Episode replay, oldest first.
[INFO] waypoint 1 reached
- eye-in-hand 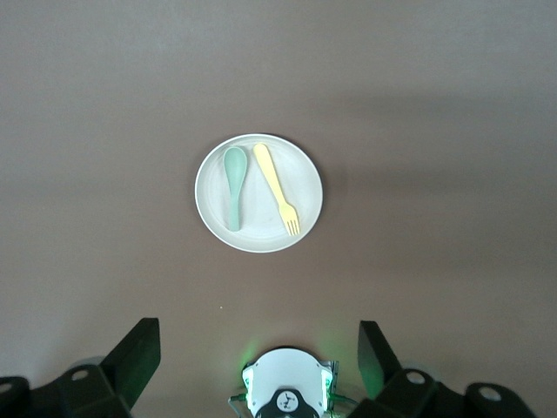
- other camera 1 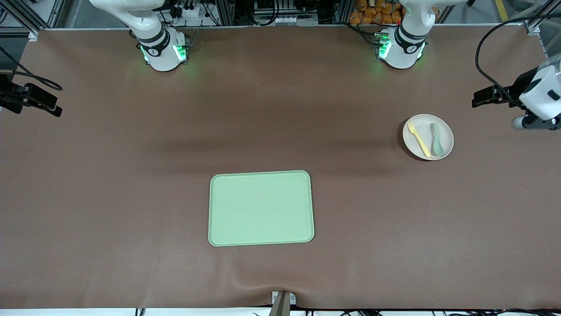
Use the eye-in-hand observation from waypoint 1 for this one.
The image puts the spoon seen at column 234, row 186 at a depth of 21.1 in.
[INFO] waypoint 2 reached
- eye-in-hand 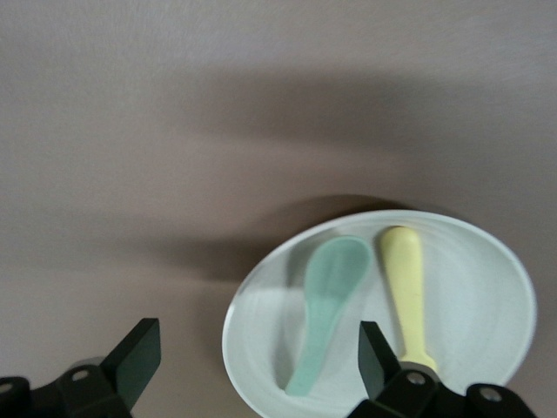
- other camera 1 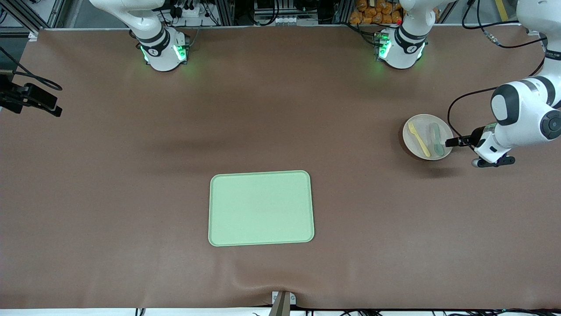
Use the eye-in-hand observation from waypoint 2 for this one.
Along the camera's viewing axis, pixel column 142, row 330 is 5.4 in out.
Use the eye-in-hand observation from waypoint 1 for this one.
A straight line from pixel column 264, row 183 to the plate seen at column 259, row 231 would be 3.4 in long.
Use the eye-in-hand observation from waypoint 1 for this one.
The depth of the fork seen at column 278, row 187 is 21.1 in.
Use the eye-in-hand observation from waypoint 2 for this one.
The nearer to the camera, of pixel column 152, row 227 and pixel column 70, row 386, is pixel column 70, row 386.
